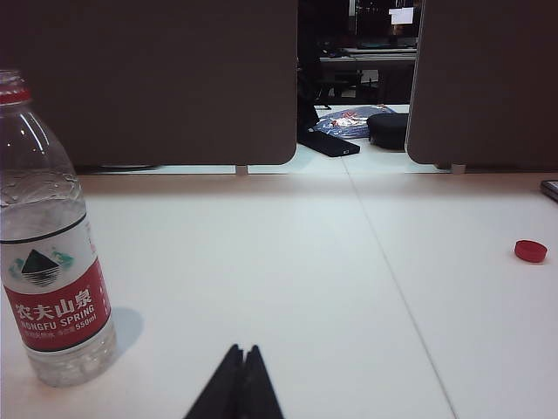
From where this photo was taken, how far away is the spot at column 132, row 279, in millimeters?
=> 444 mm
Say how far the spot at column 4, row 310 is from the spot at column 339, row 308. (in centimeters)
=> 33 cm
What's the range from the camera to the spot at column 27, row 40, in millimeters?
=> 649 mm
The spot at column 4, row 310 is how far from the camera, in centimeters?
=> 39 cm
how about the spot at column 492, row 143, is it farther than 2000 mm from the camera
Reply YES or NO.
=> NO
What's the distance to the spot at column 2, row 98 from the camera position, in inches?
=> 9 in
